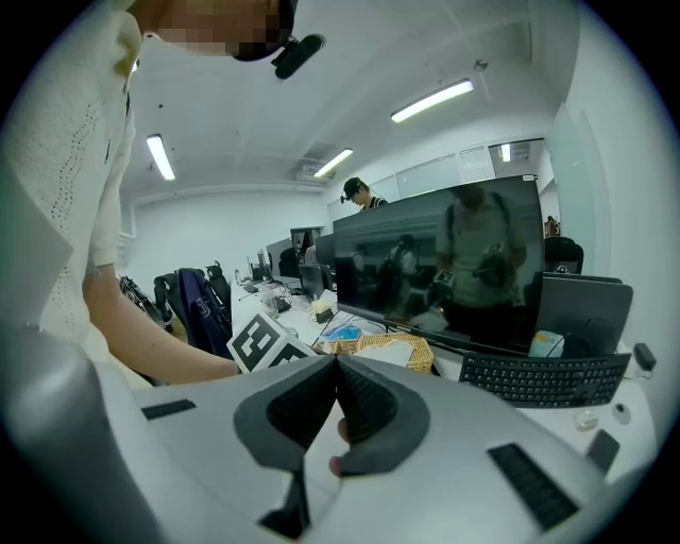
1. Estimate how far from the lens the spot at pixel (451, 241) is. Use feet. Reply in plain English.
Estimated at 1.0 feet.
2. What's the distance to the spot at pixel (458, 228) from the camera position? Use feet. Reply in plain English.
Roughly 1.0 feet.
3. Could you check if the spot at pixel (233, 174) is closer to the camera than 5 feet? (yes/no)
no
4. Determine whether the spot at pixel (341, 328) is positioned farther from the camera than the spot at pixel (210, 233). (yes/no)
no
5. If I drew a straight line from the spot at pixel (341, 328) to the spot at pixel (251, 230), how long would it be? Use feet. Reply in plain English.
Around 12.1 feet.
6. Is the spot at pixel (251, 230) in excess of 20 feet from the lens? (yes/no)
no
7. the depth at the spot at pixel (240, 199)? Use feet. Reply in plain English.
Depth: 10.4 feet.
8. What's the length of the vector from the spot at pixel (233, 174) to the spot at pixel (451, 241)? Use feet. Reply in plain English.
Somewhere around 13.9 feet.
